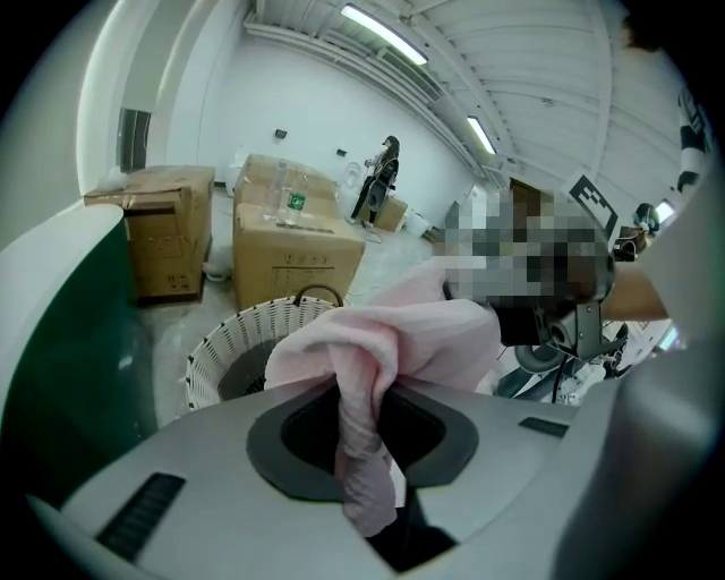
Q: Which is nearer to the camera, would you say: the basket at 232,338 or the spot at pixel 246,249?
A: The basket at 232,338
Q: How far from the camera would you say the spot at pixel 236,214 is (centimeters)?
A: About 55.1 centimeters
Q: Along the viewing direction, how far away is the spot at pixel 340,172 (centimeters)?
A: About 278.7 centimeters
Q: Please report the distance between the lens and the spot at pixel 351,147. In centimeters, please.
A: About 255.8 centimeters
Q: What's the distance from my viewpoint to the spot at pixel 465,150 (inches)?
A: About 117.9 inches
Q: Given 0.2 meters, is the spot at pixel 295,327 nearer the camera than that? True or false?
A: False
